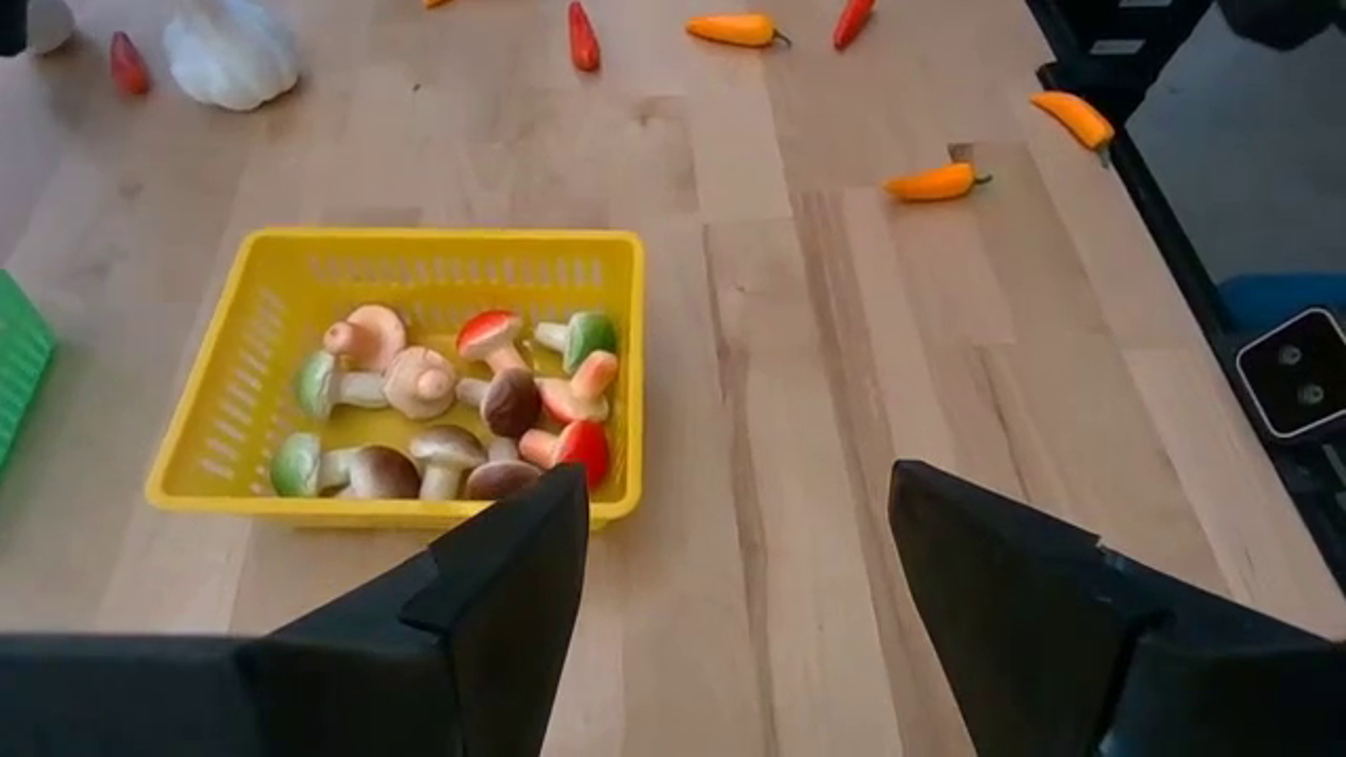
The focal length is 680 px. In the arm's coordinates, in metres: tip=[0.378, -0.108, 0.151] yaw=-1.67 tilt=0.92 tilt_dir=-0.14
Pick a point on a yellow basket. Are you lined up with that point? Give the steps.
Yellow basket: pixel (442, 274)
Going straight down, the gripper lands at: (683, 677)
Error right in the picture ≈ -0.098 m
Error up in the picture ≈ 0.141 m
Picture right, in the arm's axes = (cos(yaw), sin(yaw)) = (cos(-1.67), sin(-1.67)) = (-0.099, -0.995)
Picture up, in the arm's axes = (-sin(yaw), cos(yaw)) = (0.995, -0.099)
Move = error right × picture right + error up × picture up = -0.098 × (-0.099, -0.995) + 0.141 × (0.995, -0.099) = (0.150, 0.084) m
Target = tip + move = (0.378, -0.108) + (0.150, 0.084) = (0.528, -0.024) m
Distance to move = √(0.150² + 0.084²) = 0.172 m
Lined up (within 0.02 m)? 0.172 ≥ 0.02, so no
